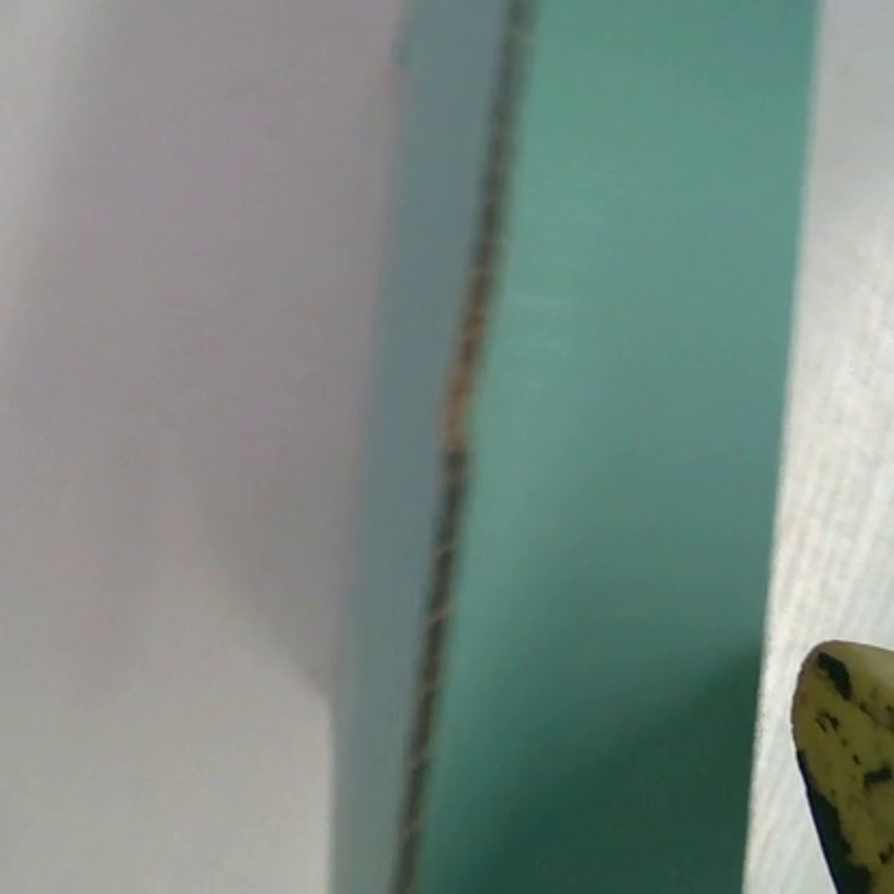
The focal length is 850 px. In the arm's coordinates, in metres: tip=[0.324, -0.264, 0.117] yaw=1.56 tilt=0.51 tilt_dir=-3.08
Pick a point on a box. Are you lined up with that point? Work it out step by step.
Box: at (552, 658)
Where the gripper would land: (392, 552)
Gap right in the picture ≈ 0.018 m
Gap up in the picture ≈ 0.006 m (measured in the arm's xy plane; from this camera angle, the point appears below the landing spot)
Picture right, in the arm's axes = (cos(yaw), sin(yaw)) = (cos(1.56), sin(1.56)) = (0.011, 1.000)
Picture up, in the arm's axes = (-sin(yaw), cos(yaw)) = (-1.000, 0.011)
Move = gap right × picture right + gap up × picture up = 0.018 × (0.011, 1.000) + 0.006 × (-1.000, 0.011) = (-0.006, 0.018) m
Target = tip + move = (0.324, -0.264) + (-0.006, 0.018) = (0.318, -0.246) m
Length of the move = √((-0.006)² + 0.018²) = 0.019 m
Lined up (within 0.02 m)? 0.019 < 0.02, so yes
